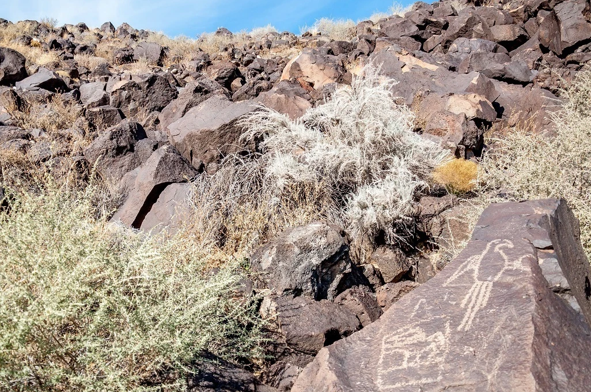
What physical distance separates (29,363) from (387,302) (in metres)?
3.01

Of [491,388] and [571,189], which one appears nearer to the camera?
[491,388]

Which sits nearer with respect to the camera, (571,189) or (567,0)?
(571,189)

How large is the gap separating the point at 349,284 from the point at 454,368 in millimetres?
2261

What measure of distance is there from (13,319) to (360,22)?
1856cm

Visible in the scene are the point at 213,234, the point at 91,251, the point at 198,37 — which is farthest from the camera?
the point at 198,37

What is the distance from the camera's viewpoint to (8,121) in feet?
27.0

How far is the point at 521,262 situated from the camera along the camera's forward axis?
8.18 ft

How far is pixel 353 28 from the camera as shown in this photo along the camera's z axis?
1781cm

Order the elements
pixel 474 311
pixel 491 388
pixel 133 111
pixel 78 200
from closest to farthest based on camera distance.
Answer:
pixel 491 388
pixel 474 311
pixel 78 200
pixel 133 111

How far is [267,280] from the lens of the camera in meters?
4.13

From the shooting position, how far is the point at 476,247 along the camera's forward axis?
111 inches

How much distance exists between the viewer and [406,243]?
5.32 metres

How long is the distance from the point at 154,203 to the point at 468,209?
400 centimetres

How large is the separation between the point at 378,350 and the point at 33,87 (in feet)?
35.1

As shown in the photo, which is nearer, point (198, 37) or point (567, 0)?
point (567, 0)

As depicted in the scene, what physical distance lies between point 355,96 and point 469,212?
106 inches

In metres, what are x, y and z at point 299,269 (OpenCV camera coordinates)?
(0.03, 0.70, 4.07)

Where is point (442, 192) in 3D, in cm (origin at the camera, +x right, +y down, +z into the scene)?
(207, -5, 605)

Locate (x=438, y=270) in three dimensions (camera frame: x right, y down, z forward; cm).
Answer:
(161, 84, 485)

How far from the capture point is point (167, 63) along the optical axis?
15.6 meters

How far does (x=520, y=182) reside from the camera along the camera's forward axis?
188 inches

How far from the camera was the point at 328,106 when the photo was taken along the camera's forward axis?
22.6 feet
